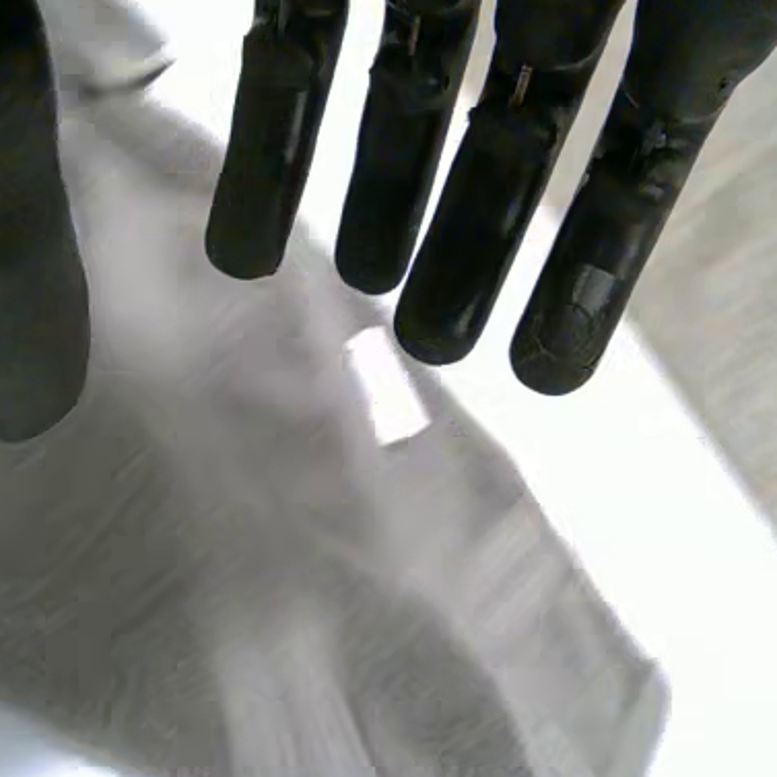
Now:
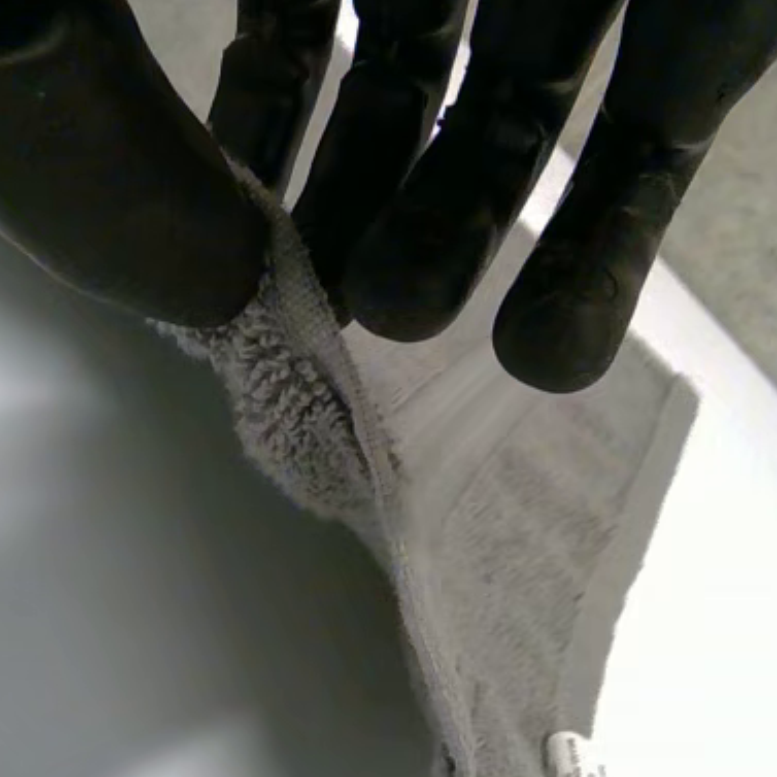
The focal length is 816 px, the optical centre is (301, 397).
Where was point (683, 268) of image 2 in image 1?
[719, 436]
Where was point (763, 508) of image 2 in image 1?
out of view
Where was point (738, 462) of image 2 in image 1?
[758, 671]
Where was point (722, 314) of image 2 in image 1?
[755, 490]
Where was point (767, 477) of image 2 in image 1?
out of view
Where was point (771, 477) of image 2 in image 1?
out of view
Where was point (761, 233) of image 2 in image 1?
out of view
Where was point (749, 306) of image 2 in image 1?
out of view
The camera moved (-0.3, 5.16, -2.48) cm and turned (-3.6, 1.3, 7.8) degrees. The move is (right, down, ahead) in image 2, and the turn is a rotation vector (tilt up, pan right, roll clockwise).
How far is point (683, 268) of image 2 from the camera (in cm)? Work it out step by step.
In image 1: (719, 436)
Lens distortion: small
Corrected for the turn = (719, 436) rotated by (3.6, -1.3, -7.8) degrees = (694, 329)
Parallax in y = 329 - 268 = 61 px
Pixels from centre = 329 - 397 = -68 px
Depth = (focal length * move down - pixels from centre * move ahead) / parallax = (816 * 5.16 - (-68) * (-2.48)) / 61 = (4210.56 - 168.64) / 61 = 4041.92 / 61 = 66.3 cm
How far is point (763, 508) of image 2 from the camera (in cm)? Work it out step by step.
In image 1: out of view, so can't triangulate
Depth by eye: about 48.9 cm
